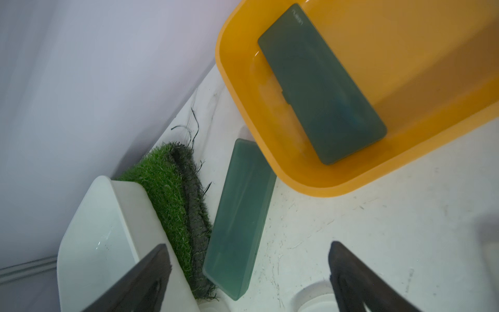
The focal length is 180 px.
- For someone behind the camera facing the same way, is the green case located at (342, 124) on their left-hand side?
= no
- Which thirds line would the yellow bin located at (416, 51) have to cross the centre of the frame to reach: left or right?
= left
